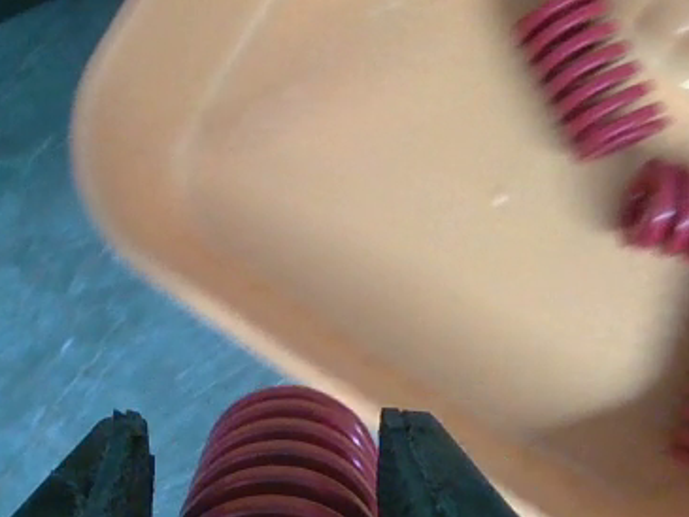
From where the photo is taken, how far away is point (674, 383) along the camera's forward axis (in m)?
0.251

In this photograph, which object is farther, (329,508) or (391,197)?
(391,197)

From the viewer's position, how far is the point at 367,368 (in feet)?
0.837

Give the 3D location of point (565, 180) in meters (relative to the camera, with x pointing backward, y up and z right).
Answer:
(-0.260, 0.027, 0.075)

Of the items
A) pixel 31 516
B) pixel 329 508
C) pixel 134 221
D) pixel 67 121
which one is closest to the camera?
pixel 31 516

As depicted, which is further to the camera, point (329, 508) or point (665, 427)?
point (665, 427)

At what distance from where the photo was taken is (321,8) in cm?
26.9

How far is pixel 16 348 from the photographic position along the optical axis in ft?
0.883

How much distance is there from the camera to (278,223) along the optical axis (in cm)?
26.3

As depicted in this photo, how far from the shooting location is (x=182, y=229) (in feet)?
0.833

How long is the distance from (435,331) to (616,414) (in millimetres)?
64

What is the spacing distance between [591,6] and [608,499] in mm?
157

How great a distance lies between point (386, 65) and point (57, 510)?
8.87 inches

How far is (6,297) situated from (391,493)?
0.757ft

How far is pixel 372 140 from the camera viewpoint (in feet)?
0.869

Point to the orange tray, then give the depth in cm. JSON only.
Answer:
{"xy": [414, 200], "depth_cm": 26.2}

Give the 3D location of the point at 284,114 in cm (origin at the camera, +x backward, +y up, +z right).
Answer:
(-26.7, 5.3, -2.2)

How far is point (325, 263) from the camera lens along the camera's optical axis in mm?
262
